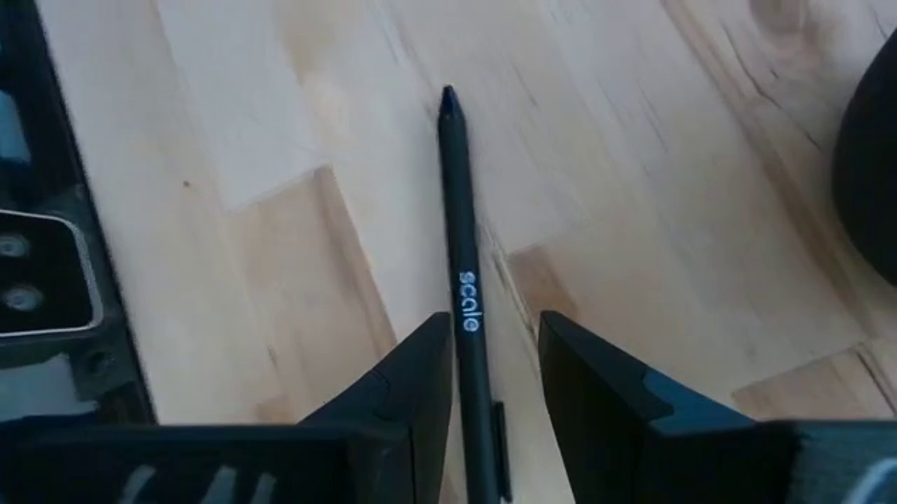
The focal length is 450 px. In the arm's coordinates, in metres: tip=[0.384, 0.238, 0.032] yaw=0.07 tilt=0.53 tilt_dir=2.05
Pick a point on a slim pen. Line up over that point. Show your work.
Slim pen: pixel (466, 280)
Spot straight below the gripper: (515, 325)
Offset right in the image: about -0.015 m
Offset up in the image: about 0.014 m
Image right, in the arm's axes = (cos(yaw), sin(yaw)) = (cos(0.07), sin(0.07)) = (0.998, 0.070)
Image up, in the arm's axes = (-sin(yaw), cos(yaw)) = (-0.070, 0.998)
Move = offset right * image right + offset up * image up = -0.015 * (0.998, 0.070) + 0.014 * (-0.070, 0.998) = (-0.016, 0.013) m
Goal = tip + move = (0.384, 0.238) + (-0.016, 0.013) = (0.368, 0.251) m
Length of the move = sqrt((-0.016)^2 + 0.013^2) = 0.021 m
Lined up already (within 0.02 m)? 0.021 >= 0.02, so no
